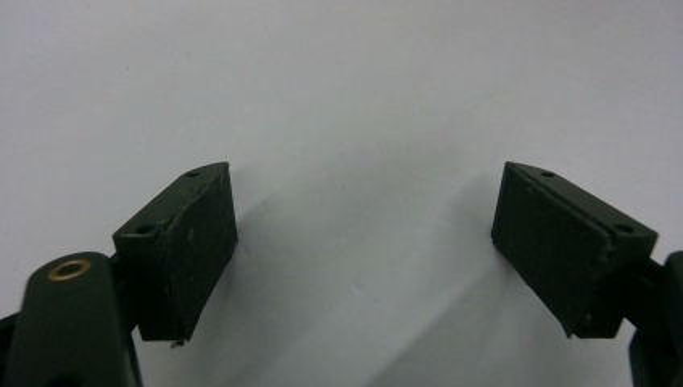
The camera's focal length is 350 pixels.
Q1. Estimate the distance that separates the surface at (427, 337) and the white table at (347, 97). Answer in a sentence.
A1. That's roughly 3.9 inches.

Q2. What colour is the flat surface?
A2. The flat surface is pale grey.

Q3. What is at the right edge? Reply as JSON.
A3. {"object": "gripper finger"}

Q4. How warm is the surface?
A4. Can't tell from a photo.

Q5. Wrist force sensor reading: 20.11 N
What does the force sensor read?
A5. The wrist force sensor reads 20.11 N.

